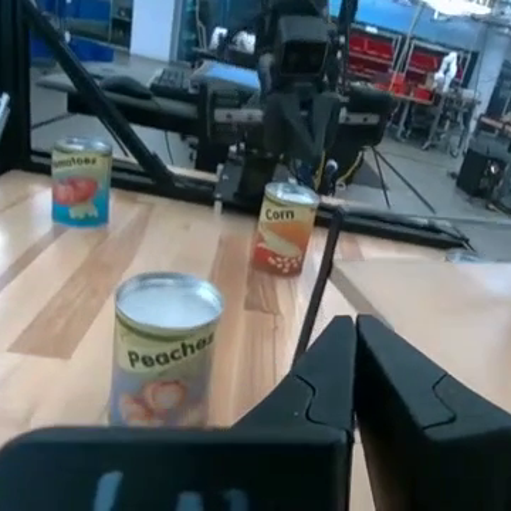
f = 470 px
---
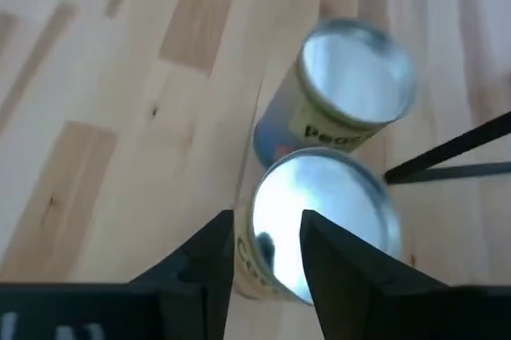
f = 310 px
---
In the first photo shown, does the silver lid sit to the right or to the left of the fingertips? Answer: left
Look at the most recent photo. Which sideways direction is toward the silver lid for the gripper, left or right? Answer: right
